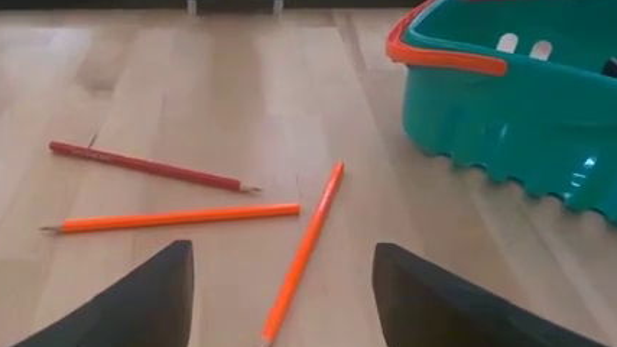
Prompt: If this photo were rotated 180 degrees, which would then sit nearer the top edge, the red pencil at (146, 166) or the orange pencil at (298, 268)?
Response: The orange pencil.

Prompt: If the arm picks up objects in order from the right of the image to the left, which does it grab first, the orange pencil at (298, 268) or the red pencil at (146, 166)?
Response: The orange pencil.

Prompt: In a list sorted by increasing x-coordinate, would an object exactly at the image centre come before or after the basket at (554, 84)?
Response: Before.

Prompt: Coming at the red pencil at (146, 166) from the side opposite the gripper: is that from the right or left in the image?
Response: Left.

